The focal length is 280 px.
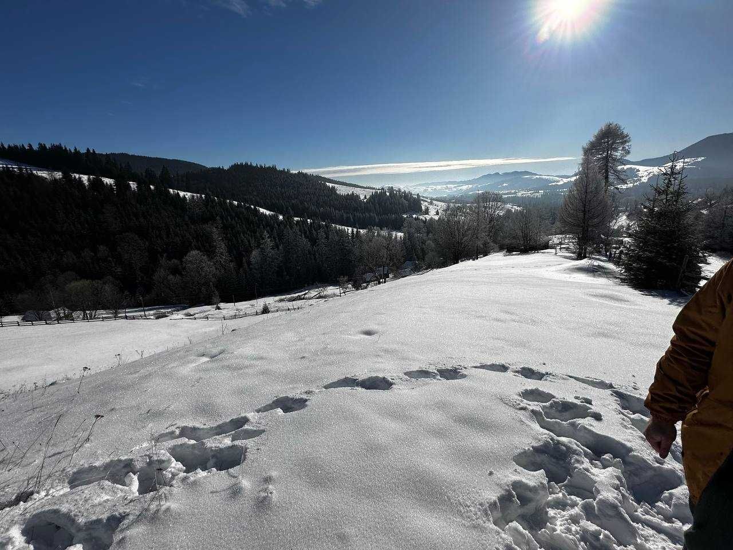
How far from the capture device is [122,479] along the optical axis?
7.68ft

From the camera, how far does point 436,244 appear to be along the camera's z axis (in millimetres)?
43938

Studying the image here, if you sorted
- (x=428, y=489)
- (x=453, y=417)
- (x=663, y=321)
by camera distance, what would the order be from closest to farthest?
(x=428, y=489)
(x=453, y=417)
(x=663, y=321)

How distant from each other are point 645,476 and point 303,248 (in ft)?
244

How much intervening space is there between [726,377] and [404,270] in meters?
64.3

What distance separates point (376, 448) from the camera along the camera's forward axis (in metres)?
2.44

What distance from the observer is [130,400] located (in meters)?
3.64

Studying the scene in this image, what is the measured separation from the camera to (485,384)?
11.4ft

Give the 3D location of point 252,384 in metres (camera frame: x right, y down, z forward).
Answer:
(-1.50, 1.45, 3.75)

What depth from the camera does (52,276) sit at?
60.2m

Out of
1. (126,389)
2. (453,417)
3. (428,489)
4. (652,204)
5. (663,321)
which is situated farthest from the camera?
(652,204)

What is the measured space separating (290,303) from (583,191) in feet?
117

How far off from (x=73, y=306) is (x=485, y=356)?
70.3 metres

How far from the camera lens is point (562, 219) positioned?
2980 centimetres

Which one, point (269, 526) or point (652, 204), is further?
point (652, 204)

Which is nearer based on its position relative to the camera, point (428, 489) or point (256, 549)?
point (256, 549)

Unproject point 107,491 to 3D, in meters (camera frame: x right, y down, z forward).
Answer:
(-1.95, 1.63, 2.14)

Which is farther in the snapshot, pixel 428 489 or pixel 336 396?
pixel 336 396

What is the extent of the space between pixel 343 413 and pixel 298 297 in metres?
45.8

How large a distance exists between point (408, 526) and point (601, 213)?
113ft

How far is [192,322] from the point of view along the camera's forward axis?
23984mm

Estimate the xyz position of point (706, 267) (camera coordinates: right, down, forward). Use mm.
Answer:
(34489, -783, 28781)

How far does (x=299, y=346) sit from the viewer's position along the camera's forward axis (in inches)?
201
